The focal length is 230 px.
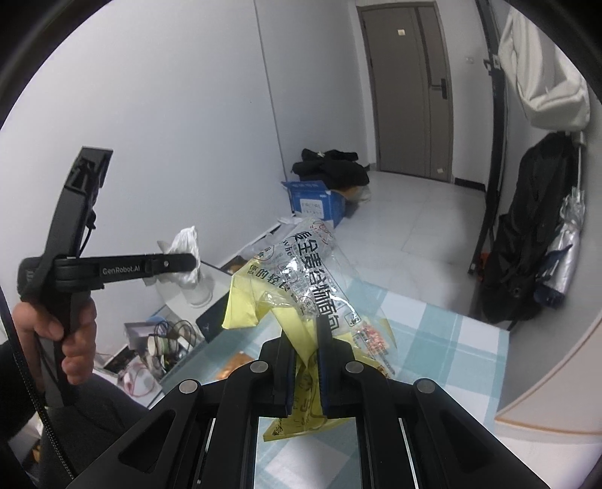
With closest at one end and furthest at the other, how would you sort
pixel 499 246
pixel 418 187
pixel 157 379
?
pixel 499 246, pixel 157 379, pixel 418 187

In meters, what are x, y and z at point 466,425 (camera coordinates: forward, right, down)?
(0.043, 0.047, 0.048)

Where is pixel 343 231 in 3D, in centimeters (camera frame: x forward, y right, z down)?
(141.0, 22.6, -18.5)

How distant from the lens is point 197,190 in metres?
0.930

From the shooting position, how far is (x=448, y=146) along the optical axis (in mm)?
1750

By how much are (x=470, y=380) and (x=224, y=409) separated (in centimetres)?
33.2

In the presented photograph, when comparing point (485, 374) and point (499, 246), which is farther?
point (499, 246)

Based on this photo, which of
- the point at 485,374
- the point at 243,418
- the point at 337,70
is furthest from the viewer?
the point at 337,70

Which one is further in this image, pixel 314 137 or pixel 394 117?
pixel 394 117

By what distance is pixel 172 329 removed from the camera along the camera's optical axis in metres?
0.773

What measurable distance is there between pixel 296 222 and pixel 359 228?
394mm

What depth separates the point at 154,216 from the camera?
0.793m

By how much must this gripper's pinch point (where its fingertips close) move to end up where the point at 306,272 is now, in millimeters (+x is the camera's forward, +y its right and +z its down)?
(3, -2, -30)

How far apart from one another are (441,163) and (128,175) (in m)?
2.474

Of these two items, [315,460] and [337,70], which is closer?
[315,460]

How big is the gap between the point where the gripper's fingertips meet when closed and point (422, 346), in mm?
257

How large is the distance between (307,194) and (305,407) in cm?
134.4

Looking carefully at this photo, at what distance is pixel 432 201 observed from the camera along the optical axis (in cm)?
162.4

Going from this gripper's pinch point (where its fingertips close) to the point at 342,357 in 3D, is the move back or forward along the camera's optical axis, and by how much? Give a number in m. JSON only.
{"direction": "back", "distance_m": 0.042}

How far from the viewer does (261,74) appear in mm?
952

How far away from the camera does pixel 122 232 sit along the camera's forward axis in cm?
69.0

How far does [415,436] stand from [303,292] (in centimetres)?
9.1

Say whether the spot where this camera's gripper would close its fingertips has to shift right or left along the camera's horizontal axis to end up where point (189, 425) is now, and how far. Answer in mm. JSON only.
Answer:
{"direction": "left", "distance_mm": 35}

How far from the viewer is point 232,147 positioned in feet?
3.279

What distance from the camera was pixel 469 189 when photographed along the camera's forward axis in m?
1.775

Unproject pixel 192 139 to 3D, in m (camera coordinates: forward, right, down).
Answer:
(0.817, -0.497, -0.528)

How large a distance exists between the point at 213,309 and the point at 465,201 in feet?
6.482
